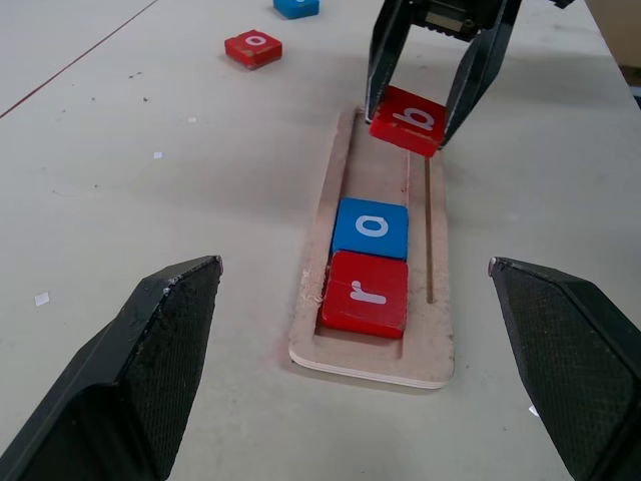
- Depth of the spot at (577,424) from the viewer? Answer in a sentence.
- The distance from the camera to the spot at (577,424) is 69 millimeters.
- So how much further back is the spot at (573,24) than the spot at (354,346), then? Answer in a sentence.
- With the spot at (354,346) set to zero depth, the spot at (573,24) sits at 215 millimeters.
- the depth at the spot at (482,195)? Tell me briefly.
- The depth of the spot at (482,195) is 203 millimeters.
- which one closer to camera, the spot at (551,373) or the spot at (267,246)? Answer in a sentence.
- Between the spot at (551,373) and the spot at (267,246), the one that comes first in depth is the spot at (551,373).
